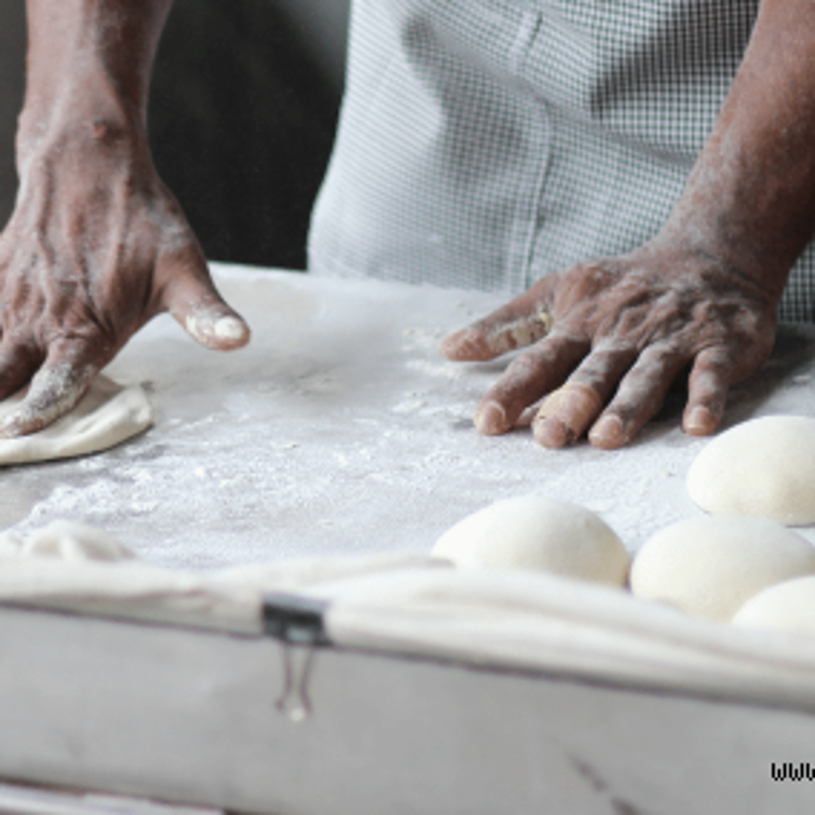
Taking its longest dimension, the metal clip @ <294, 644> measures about 5 cm.
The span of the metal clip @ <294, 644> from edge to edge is 3 cm.
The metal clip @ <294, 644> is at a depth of 95 cm.
